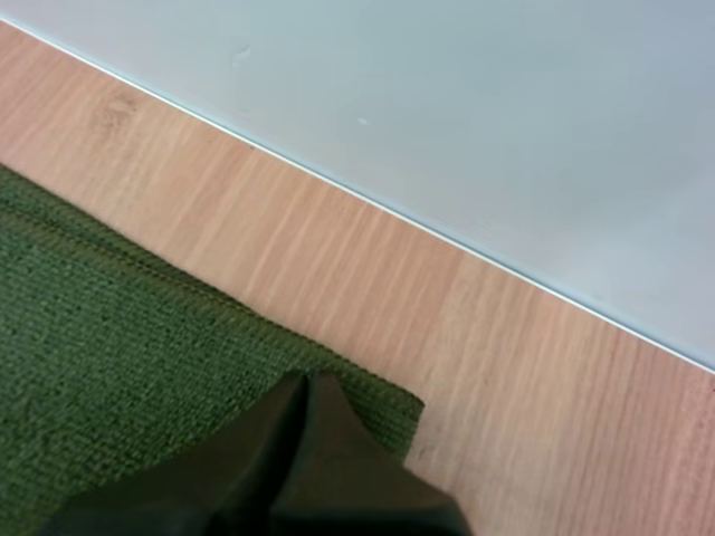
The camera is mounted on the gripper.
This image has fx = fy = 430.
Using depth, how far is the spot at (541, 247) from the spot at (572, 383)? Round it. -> About 4 cm.
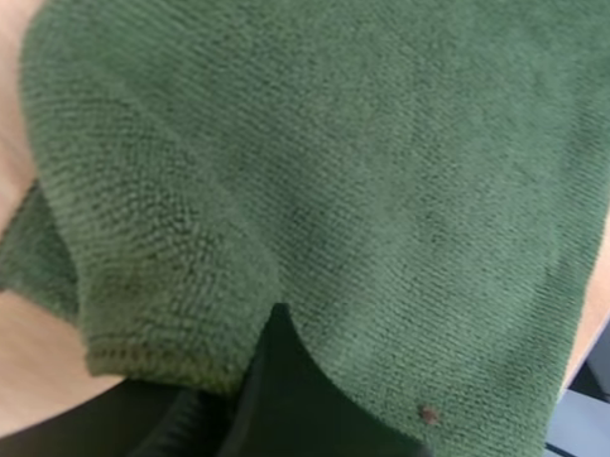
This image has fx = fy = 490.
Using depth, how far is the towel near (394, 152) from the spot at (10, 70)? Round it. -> About 10 cm.
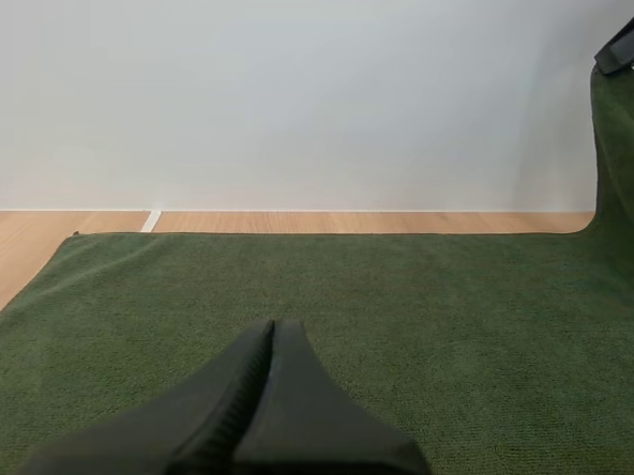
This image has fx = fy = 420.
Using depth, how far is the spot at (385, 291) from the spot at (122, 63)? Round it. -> About 33 cm.
